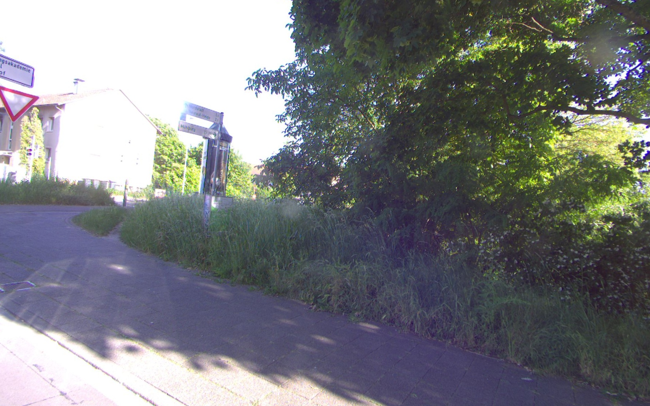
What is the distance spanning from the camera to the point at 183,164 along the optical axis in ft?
142

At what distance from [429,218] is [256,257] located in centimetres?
352

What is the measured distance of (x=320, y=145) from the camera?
9895mm

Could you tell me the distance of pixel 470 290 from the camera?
208 inches

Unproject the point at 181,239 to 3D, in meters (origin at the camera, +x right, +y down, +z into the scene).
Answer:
(-2.79, 0.68, 7.00)

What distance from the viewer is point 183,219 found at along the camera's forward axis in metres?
7.82

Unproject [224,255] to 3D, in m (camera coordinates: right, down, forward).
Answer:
(-1.92, 0.97, 6.86)

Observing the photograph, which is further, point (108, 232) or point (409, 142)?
point (108, 232)

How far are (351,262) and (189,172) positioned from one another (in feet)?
123

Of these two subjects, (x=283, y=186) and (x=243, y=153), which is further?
(x=243, y=153)

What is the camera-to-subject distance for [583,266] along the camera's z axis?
6.03m

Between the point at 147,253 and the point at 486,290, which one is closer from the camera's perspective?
the point at 486,290

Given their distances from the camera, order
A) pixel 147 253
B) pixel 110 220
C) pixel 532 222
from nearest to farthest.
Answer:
pixel 532 222 → pixel 147 253 → pixel 110 220

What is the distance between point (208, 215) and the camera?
7.68 metres

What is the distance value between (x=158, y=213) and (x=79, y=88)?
3939 cm

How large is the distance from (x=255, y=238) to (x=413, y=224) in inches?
139

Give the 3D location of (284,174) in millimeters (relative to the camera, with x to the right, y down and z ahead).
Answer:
(-1187, -809, 10533)

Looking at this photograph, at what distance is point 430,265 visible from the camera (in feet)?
22.1

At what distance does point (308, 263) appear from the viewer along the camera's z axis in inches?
233

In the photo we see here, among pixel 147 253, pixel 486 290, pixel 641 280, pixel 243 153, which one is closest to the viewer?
pixel 486 290

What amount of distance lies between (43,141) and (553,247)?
118 feet

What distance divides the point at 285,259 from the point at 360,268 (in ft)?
4.65

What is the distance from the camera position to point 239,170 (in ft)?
149
